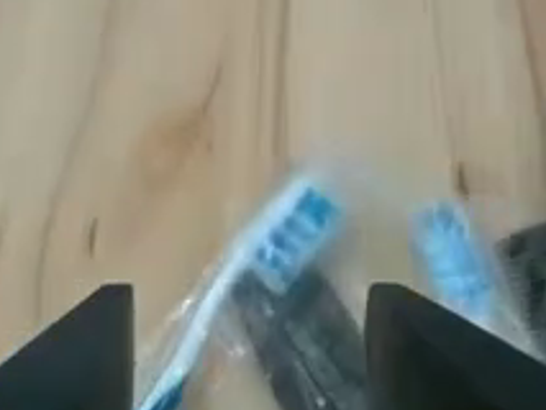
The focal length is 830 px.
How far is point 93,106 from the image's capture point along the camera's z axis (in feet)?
0.976

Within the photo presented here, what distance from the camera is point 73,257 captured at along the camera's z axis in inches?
10.60

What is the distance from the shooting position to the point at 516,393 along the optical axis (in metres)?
0.077

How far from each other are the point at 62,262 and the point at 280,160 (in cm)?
7.9

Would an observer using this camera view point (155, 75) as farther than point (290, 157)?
Yes

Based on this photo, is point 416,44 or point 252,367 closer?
point 252,367

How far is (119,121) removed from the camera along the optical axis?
11.46 inches

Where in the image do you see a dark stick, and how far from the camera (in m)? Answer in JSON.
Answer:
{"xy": [324, 385], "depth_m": 0.230}

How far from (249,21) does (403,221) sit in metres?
0.098

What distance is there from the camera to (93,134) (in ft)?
0.956

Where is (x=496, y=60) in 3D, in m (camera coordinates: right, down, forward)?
(0.069, -0.046, 0.268)

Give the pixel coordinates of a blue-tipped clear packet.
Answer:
(234, 283)

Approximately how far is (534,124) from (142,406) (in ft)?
0.466

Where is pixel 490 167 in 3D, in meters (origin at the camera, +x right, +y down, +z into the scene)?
(0.063, -0.011, 0.251)

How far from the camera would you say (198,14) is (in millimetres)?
307

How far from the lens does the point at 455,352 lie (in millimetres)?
86

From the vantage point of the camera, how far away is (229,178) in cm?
27.0

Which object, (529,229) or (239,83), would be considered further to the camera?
(239,83)
